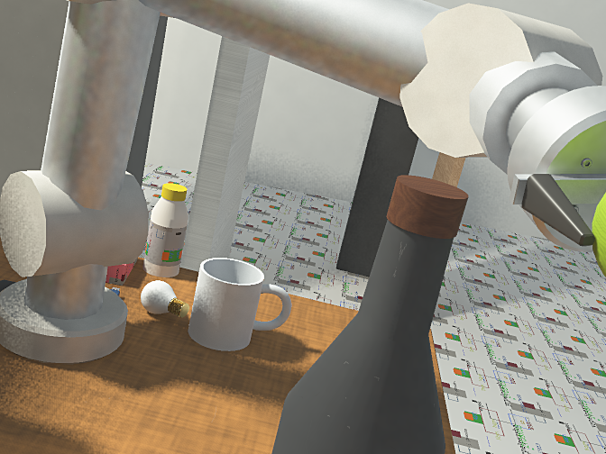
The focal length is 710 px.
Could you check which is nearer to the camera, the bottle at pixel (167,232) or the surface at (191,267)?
bottle at pixel (167,232)
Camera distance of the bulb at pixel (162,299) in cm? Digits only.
76.6
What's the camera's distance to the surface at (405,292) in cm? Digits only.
29.3
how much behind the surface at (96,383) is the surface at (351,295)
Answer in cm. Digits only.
225.0
